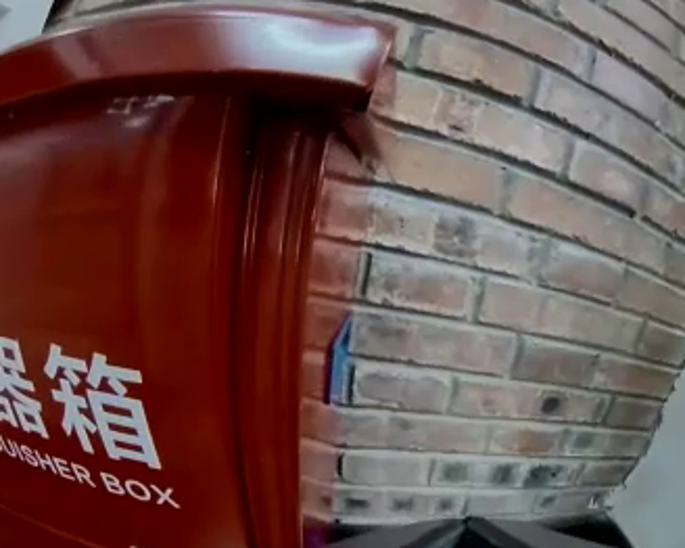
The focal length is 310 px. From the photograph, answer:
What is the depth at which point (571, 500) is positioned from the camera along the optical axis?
12.72 inches

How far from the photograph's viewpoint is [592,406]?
304 mm

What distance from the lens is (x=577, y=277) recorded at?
0.294 meters

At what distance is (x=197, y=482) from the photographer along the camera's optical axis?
106 mm

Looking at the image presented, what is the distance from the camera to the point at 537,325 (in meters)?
0.306

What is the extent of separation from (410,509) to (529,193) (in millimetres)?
430

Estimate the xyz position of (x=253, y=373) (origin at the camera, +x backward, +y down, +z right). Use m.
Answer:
(-0.101, 0.030, -0.029)

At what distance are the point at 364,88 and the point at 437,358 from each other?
303mm

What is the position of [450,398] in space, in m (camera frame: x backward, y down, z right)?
(-0.328, 0.141, 0.118)

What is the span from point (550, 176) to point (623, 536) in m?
0.608

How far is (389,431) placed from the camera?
340 millimetres

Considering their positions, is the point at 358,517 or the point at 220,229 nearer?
the point at 220,229

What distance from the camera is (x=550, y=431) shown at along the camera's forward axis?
12.44 inches

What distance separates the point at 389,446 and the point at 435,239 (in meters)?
0.246

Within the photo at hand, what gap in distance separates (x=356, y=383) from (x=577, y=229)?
30.2cm

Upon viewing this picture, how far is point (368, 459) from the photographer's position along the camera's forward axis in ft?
1.141

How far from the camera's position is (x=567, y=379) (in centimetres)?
30.6

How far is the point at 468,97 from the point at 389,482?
0.451 metres

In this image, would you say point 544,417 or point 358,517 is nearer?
point 544,417

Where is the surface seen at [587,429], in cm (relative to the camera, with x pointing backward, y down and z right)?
(-30.9, 20.7, 33.2)

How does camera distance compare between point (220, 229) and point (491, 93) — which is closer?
point (220, 229)
